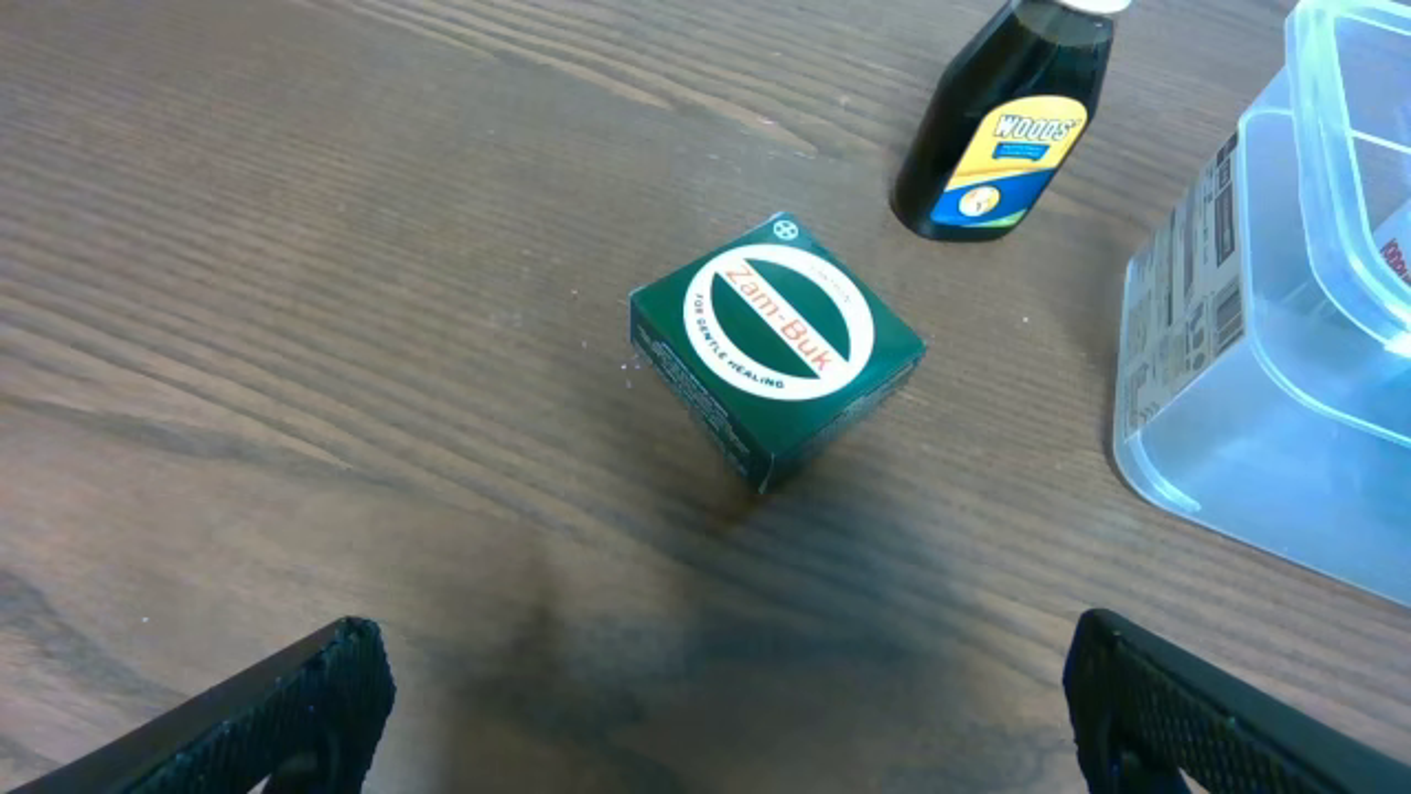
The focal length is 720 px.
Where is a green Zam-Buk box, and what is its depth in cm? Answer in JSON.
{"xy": [766, 334], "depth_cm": 20.6}
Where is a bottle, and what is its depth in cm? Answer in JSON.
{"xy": [1010, 111], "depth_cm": 22.2}
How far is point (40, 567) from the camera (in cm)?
17.6
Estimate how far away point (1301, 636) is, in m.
0.206
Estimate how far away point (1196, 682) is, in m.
0.067
